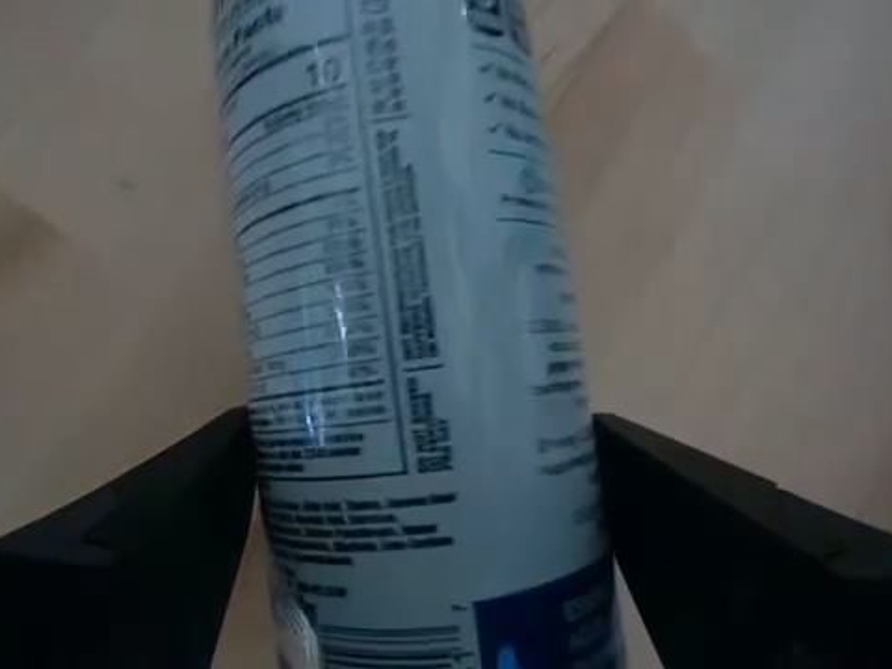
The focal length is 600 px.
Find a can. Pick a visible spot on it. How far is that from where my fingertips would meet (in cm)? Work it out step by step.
Where the fingertips would meet: pixel (436, 445), depth ≈ 11.0 cm
Can: pixel (420, 419), depth ≈ 7.9 cm
Ahead = object depth - fingertip depth = 7.9 - 11.0 = -3.1 cm
Right of the fingertips ≈ -0.5 cm
Down from the fingertips ≈ -0.9 cm
Total distance = √(ahead² + right² + down²) = √((-3.1)² + (-0.5)² + (-0.9)²) = 3.3 cm
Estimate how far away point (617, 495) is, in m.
0.095
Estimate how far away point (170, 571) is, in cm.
6.6
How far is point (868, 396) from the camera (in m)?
0.161
